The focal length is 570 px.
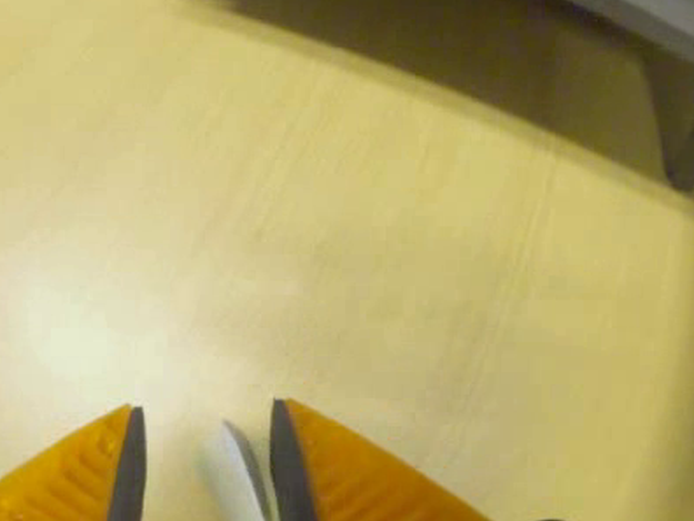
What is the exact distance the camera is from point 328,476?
4.47 inches

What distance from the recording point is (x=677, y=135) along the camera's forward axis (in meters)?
0.313

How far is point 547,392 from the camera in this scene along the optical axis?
25.5cm

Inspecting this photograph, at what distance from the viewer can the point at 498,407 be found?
0.249m

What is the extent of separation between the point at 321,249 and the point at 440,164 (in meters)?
0.080

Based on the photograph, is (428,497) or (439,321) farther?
(439,321)

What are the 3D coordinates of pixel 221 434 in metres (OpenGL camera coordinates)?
(-0.047, -0.081, -0.220)

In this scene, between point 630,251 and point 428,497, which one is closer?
point 428,497

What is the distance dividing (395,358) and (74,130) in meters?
0.197

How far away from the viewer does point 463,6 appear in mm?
319

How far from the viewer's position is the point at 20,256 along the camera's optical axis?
231mm

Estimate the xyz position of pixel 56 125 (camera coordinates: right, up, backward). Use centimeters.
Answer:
(-14.3, 7.6, -25.2)

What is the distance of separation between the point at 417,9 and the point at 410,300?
0.644ft

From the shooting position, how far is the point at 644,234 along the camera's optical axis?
0.963 ft

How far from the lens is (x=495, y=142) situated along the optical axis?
0.292m

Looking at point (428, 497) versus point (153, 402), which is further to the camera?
point (153, 402)

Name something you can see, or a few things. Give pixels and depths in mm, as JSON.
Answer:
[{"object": "wooden table", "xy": [156, 137], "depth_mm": 260}]

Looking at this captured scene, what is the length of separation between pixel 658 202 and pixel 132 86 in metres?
0.303
